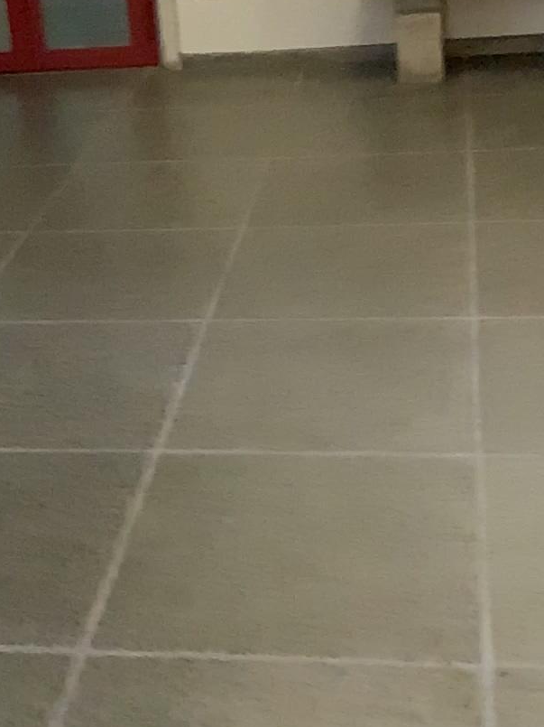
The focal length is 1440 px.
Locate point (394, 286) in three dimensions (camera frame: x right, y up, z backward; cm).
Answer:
(32, 20, -382)

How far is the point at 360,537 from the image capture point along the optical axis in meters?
2.81

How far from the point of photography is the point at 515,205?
426cm

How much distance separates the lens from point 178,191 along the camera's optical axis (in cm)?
462

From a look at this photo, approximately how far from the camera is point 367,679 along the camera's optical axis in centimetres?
243

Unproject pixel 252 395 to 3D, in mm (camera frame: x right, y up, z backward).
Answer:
(-46, -71, -3350)

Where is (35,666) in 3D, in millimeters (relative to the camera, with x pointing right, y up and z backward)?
(-407, -515, -2527)

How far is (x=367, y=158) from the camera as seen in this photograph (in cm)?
475

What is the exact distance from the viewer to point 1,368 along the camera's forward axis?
140 inches

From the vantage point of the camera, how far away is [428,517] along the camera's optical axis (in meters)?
2.85

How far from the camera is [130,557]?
9.19 feet

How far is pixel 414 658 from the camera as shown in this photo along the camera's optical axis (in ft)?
8.11
